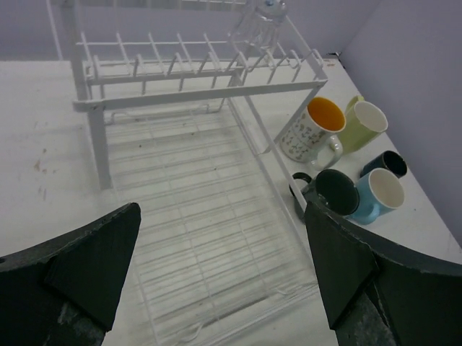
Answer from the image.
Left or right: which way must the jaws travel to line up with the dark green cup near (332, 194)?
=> right
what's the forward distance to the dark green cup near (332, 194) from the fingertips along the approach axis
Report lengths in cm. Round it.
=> 24 centimeters
